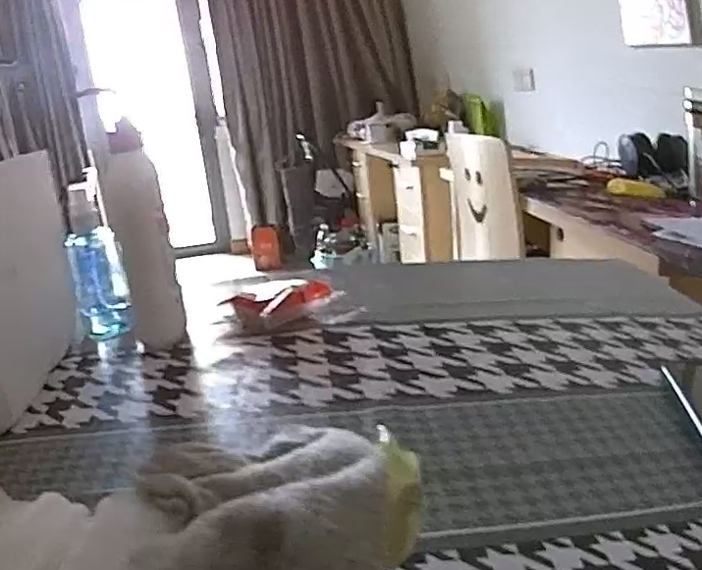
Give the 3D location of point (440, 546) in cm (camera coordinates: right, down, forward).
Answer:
(3.7, 9.6, 21.3)

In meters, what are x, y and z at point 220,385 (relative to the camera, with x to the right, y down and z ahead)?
(-0.080, 0.061, 0.360)

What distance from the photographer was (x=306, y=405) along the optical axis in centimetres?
32.8

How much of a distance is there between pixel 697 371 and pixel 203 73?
3852mm

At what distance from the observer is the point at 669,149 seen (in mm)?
1202

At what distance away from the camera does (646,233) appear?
0.777 m

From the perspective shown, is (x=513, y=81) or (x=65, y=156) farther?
(x=65, y=156)

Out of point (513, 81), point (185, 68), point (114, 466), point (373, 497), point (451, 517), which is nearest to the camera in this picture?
point (373, 497)

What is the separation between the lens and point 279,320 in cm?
42.8

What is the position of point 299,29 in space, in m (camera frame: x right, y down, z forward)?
(-0.231, -1.644, 3.605)

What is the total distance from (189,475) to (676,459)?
0.235 metres

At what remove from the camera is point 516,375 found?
35.9cm

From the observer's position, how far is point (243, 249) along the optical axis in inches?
157.57

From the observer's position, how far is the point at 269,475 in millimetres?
183

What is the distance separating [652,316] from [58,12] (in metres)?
3.938

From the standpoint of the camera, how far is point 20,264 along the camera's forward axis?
0.359 meters

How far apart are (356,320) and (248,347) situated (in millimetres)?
88

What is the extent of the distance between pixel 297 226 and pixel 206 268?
652mm

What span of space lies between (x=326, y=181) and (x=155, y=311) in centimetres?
292.3

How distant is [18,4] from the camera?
3.210 m

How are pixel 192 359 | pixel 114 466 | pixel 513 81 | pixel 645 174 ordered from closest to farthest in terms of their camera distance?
1. pixel 114 466
2. pixel 192 359
3. pixel 645 174
4. pixel 513 81

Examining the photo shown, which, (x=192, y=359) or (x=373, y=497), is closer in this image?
(x=373, y=497)

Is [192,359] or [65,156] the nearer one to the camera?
[192,359]
